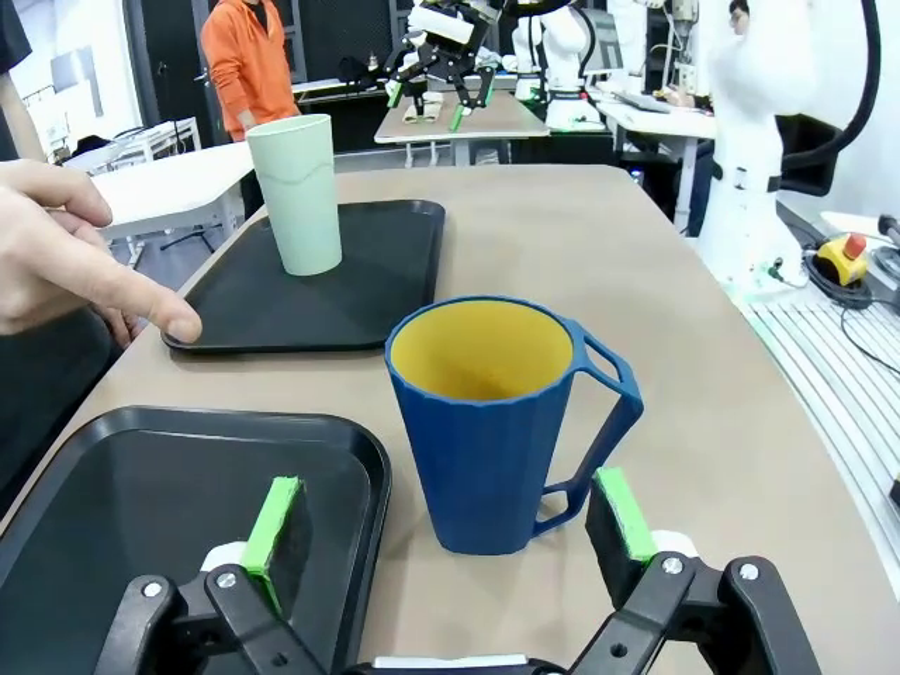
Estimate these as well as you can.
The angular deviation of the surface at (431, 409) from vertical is 4°.
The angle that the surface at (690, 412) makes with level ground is 0°.
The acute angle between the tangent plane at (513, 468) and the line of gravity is 5°.
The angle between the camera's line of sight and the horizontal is 34°.
